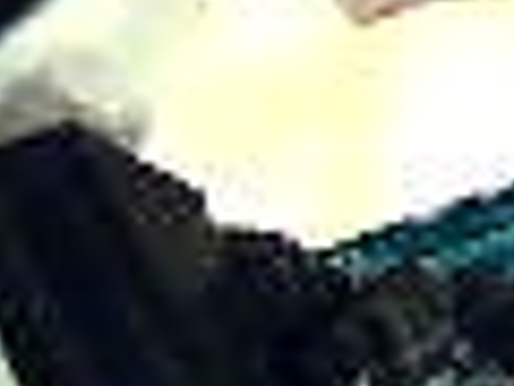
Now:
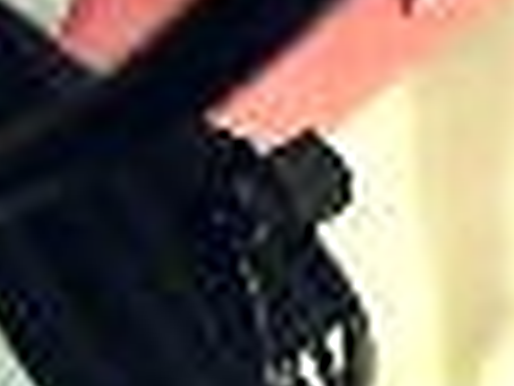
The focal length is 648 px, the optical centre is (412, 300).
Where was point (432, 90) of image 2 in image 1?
out of view
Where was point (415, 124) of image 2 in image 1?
out of view
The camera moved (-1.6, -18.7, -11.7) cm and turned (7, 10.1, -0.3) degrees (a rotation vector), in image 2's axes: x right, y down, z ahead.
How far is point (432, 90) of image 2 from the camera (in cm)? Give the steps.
Same point in image 1: out of view, so can't triangulate
Depth by eye ≈ 27.3 cm
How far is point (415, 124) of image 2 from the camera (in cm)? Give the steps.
Same point in image 1: out of view, so can't triangulate
Depth by eye ≈ 27.6 cm
